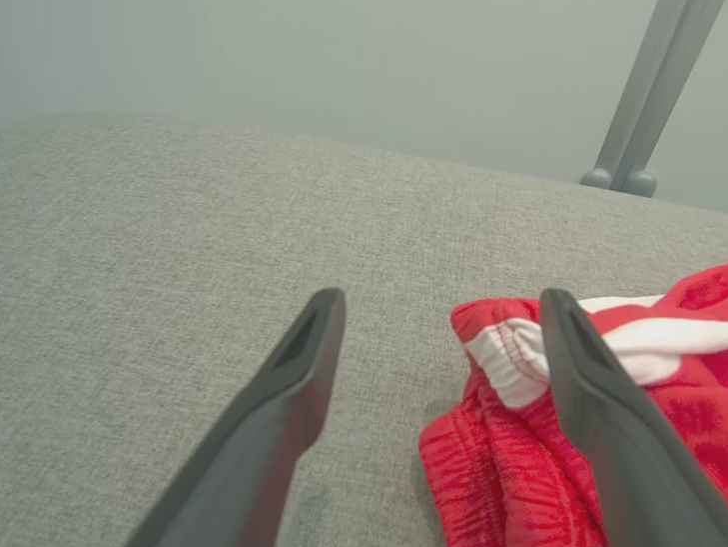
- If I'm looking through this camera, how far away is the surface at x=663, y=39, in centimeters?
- Approximately 50.4 cm
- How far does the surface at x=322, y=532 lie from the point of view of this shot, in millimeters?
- Approximately 145 mm
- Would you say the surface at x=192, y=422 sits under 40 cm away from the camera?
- Yes
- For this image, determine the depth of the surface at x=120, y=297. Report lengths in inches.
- Approximately 8.5 in
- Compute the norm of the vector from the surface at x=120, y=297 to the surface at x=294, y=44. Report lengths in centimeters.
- Approximately 48.3 cm
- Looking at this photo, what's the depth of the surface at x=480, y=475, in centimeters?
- Approximately 13.2 cm
